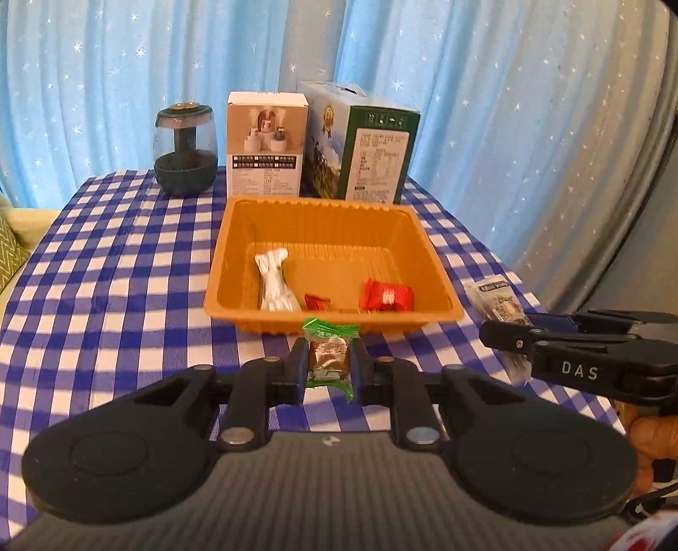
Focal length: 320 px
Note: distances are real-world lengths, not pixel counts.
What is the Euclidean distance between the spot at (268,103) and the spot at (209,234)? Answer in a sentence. The distance is about 23.2 cm.
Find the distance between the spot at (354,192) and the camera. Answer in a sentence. The spot at (354,192) sits about 50.8 cm away.
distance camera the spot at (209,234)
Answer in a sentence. I'd estimate 46.5 cm.
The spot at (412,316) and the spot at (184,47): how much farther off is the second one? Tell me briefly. Estimated 26.5 cm.
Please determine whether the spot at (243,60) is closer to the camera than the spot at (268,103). no
